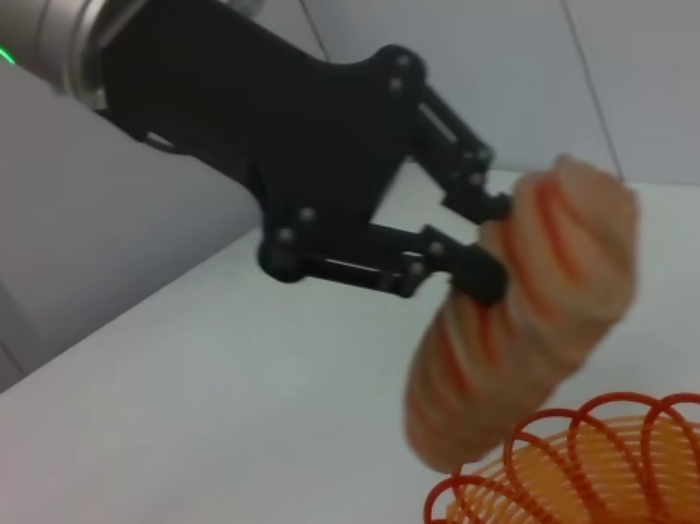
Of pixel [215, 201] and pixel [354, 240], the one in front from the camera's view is pixel [354, 240].
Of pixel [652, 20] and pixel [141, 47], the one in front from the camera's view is pixel [141, 47].
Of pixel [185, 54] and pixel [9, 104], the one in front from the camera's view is pixel [185, 54].
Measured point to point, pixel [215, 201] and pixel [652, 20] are 52.6 cm apart.
